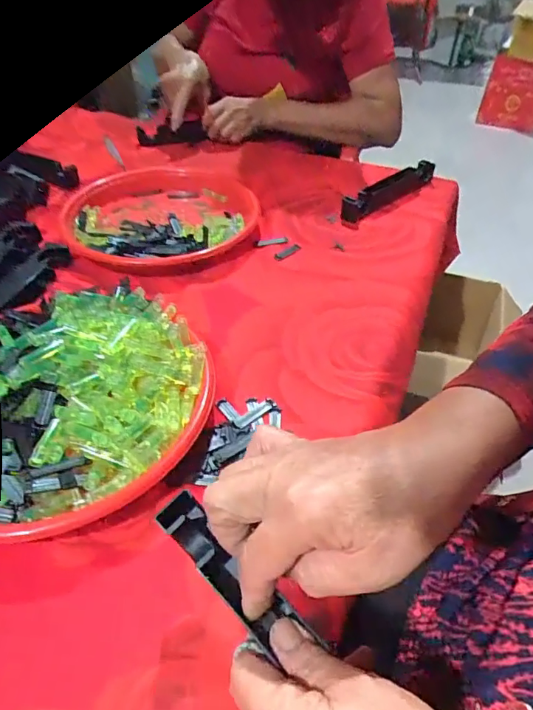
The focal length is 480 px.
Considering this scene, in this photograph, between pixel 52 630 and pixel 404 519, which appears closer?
pixel 404 519

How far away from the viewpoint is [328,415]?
41.7cm

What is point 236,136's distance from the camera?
34.52 inches

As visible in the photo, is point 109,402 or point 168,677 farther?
point 109,402

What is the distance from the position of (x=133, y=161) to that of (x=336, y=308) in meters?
0.521

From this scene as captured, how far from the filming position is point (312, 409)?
0.421 m

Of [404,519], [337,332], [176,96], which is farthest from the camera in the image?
[176,96]

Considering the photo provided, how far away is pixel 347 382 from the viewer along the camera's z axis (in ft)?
1.450

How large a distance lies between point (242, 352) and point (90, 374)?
0.464 feet

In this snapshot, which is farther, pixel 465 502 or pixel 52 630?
pixel 52 630

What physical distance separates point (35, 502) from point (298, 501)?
21.6cm

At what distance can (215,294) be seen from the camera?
52.5cm

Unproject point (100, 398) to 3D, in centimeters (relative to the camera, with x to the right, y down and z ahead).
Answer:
(-13.4, 3.5, 38.4)

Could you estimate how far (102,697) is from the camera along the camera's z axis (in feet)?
0.885

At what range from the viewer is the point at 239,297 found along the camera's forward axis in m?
0.523

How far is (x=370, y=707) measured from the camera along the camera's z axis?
0.196 meters

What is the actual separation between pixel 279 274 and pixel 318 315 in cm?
7.9

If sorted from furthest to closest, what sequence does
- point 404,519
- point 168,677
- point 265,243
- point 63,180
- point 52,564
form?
1. point 63,180
2. point 265,243
3. point 52,564
4. point 168,677
5. point 404,519

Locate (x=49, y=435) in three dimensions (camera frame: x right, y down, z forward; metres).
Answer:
(-0.166, 0.062, 0.364)

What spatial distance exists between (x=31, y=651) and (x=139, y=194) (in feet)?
1.798

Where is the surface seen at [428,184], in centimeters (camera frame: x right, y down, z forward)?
(25.4, -26.7, 74.6)

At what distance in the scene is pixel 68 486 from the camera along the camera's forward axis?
340 millimetres

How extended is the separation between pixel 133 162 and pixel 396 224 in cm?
47.0
